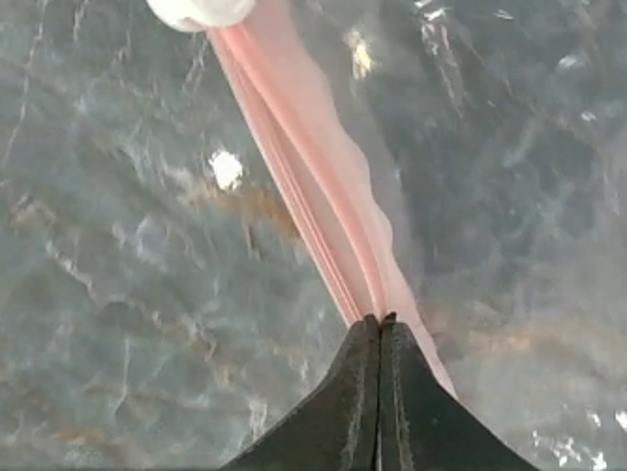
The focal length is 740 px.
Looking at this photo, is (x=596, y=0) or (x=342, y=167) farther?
(x=342, y=167)

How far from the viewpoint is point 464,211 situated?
15.0 cm

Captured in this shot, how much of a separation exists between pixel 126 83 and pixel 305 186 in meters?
0.042

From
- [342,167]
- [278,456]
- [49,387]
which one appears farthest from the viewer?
[49,387]

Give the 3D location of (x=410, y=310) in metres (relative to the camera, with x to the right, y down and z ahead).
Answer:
(0.022, 0.017, 0.162)

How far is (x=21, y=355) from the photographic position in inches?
7.52

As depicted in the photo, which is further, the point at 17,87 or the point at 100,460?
the point at 100,460

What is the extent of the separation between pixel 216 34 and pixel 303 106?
0.84 inches

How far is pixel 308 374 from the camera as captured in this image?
0.575 ft

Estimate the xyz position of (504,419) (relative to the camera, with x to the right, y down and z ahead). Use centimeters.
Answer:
(4.5, 4.4, 17.0)

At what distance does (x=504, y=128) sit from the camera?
0.462 ft

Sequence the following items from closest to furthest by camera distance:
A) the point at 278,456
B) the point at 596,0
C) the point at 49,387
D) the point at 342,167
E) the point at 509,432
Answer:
the point at 278,456, the point at 596,0, the point at 342,167, the point at 509,432, the point at 49,387

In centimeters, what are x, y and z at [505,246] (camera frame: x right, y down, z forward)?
(4.0, 0.2, 15.1)

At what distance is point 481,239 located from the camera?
0.151 metres

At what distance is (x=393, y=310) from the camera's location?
0.531ft

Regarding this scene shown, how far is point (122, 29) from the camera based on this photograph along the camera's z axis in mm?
149

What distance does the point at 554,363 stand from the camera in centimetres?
16.0

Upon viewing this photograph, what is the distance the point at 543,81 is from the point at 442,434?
76 millimetres

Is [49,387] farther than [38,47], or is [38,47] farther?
[49,387]

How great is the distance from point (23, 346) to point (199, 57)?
0.090 meters

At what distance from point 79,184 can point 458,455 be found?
0.113 m

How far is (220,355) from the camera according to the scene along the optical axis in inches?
7.02

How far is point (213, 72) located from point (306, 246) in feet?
0.135
